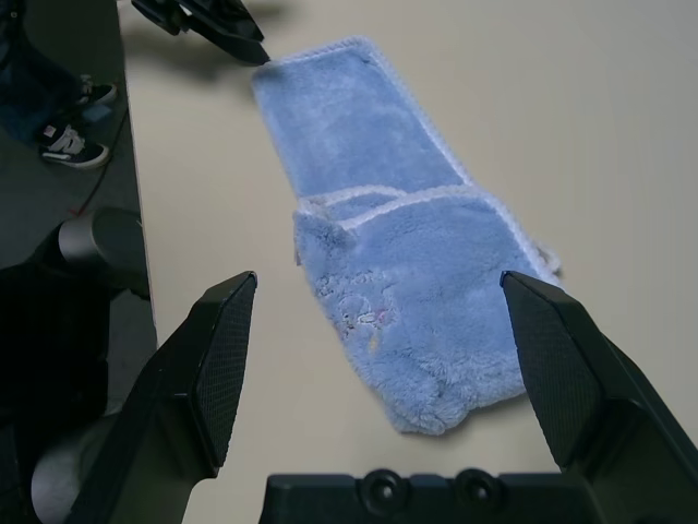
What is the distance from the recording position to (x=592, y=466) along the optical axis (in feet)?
0.268

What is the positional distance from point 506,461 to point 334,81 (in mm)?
296

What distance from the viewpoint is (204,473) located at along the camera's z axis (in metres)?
0.090

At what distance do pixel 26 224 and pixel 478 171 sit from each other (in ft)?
4.612

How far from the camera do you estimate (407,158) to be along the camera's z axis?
299 millimetres

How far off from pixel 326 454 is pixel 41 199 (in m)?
1.425

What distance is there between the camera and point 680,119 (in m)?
0.295

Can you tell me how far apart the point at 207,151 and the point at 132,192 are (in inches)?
44.25

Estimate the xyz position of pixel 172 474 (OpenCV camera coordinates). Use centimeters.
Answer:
(-3.1, 3.9, 7.9)

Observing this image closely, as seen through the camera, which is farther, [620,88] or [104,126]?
[104,126]

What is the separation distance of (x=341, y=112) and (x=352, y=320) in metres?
0.181

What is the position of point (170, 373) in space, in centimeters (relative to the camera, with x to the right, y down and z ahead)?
(-3.3, 2.2, 8.3)

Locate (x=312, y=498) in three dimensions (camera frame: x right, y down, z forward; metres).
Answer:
(-0.004, 0.033, 0.060)

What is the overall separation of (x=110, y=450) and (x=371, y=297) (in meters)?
0.168

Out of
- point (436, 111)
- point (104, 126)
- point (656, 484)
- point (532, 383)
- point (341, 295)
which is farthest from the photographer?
point (104, 126)

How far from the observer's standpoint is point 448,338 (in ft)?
0.704

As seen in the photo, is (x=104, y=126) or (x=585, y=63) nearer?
(x=585, y=63)

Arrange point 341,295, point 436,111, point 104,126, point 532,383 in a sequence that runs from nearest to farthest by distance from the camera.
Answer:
1. point 532,383
2. point 341,295
3. point 436,111
4. point 104,126

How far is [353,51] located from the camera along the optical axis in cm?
36.3

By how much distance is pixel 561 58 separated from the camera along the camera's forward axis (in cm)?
33.5

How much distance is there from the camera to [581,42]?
1.115 ft

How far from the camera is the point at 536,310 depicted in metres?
0.105

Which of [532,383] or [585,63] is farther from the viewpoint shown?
[585,63]
